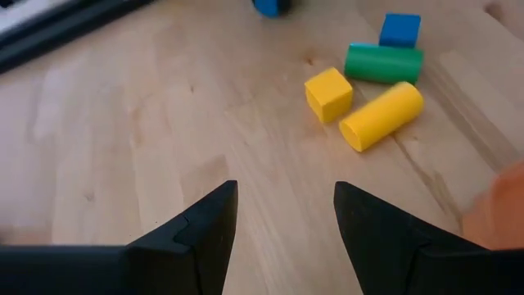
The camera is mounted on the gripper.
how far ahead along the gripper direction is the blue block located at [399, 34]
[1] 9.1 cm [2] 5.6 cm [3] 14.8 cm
[3]
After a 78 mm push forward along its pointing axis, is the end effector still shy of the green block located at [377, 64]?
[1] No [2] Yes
[2]
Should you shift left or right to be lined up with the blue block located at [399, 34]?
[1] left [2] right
[2]
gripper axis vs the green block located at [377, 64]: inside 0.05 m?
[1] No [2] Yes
[1]
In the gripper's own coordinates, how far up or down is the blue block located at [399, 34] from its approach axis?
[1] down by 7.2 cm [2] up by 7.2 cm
[2]
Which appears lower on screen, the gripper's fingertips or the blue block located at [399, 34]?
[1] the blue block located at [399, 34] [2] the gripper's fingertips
[2]
